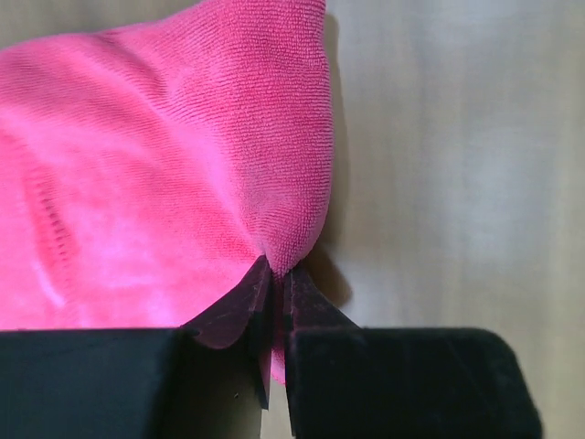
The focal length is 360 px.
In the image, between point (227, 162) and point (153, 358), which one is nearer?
point (153, 358)

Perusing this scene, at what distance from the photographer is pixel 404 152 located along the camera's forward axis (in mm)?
144

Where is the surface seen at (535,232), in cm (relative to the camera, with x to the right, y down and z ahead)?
(9.7, 0.3, 14.3)

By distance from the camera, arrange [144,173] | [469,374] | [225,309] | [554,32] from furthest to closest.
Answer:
[144,173] → [554,32] → [225,309] → [469,374]

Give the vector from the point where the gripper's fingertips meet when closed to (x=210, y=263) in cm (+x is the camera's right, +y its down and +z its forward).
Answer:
(-3.4, 0.2, 1.8)

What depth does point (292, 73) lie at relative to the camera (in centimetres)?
13.1

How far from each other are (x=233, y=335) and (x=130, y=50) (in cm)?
12.8

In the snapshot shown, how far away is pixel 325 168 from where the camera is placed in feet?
0.46

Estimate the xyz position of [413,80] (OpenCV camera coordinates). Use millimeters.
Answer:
(45, -55, 135)

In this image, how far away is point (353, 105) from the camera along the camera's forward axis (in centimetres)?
14.2

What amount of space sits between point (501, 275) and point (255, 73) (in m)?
0.13

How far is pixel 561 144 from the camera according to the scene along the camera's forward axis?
13.1cm

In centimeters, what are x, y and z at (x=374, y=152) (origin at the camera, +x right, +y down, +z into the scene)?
(3.2, -3.0, 14.6)

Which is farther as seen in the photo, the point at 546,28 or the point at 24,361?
the point at 546,28

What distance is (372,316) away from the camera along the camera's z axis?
17.0 cm

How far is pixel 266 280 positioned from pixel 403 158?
75 mm

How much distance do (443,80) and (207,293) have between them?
0.14 m

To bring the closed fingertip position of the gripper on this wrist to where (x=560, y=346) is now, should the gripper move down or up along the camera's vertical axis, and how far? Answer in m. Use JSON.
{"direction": "down", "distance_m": 0.037}

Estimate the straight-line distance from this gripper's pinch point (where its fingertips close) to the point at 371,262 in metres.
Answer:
0.04

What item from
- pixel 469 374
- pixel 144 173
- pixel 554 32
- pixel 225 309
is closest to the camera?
pixel 469 374

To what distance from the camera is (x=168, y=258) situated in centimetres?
17.1

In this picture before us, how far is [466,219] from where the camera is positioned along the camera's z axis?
14.7 centimetres

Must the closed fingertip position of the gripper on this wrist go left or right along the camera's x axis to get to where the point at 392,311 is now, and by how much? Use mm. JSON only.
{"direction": "right", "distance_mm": 51}

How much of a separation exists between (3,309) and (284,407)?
6.76 inches

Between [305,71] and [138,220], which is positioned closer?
[305,71]

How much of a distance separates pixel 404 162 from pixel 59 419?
138 millimetres

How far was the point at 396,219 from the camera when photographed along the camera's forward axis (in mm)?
153
